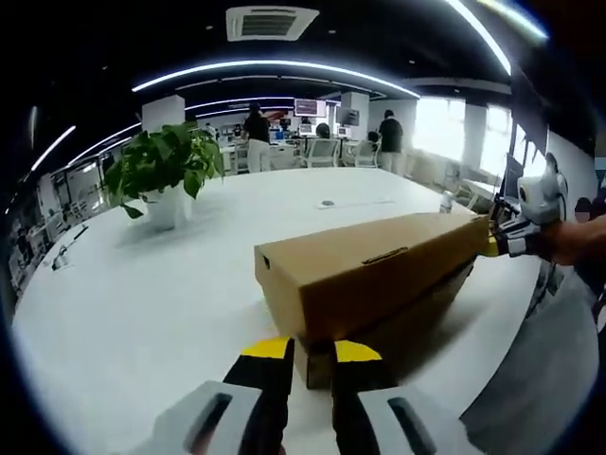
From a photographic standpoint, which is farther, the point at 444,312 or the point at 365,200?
the point at 365,200

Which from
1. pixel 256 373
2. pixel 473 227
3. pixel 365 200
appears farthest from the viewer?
pixel 365 200

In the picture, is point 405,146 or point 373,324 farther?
point 405,146

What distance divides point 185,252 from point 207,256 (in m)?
0.068

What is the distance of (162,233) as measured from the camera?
0.442 meters

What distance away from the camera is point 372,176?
100.7 cm

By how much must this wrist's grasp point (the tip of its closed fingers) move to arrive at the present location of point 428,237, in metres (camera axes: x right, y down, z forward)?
(0.094, -0.058, 0.015)

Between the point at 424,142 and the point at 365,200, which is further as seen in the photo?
the point at 424,142

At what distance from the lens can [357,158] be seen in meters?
2.944

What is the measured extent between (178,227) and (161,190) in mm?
133

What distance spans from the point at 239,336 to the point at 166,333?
0.116 meters

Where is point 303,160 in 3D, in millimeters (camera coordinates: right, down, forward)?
(-130, -1259, 2721)

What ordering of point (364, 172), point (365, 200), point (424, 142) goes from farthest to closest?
1. point (424, 142)
2. point (364, 172)
3. point (365, 200)

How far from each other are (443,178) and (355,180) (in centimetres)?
425.2

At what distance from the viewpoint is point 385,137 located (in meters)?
2.826

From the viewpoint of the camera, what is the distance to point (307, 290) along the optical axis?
96 mm

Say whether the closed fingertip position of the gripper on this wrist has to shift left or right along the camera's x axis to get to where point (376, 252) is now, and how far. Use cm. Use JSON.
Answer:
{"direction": "right", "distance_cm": 4.4}

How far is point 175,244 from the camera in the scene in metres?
0.402

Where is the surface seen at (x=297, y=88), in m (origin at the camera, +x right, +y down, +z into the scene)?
(-0.424, -4.588, 4.430)

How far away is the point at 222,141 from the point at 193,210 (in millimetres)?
5004

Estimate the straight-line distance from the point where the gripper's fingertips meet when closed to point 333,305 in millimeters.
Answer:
31

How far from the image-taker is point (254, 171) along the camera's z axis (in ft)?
8.509

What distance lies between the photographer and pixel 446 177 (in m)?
3.681

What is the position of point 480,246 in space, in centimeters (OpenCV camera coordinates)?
(22.2, 0.0, 19.4)

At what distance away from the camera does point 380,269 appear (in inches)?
4.38

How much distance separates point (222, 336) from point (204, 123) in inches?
274.27

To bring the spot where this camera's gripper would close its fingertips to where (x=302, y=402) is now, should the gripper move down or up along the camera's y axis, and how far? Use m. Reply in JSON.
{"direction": "down", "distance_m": 0.110}
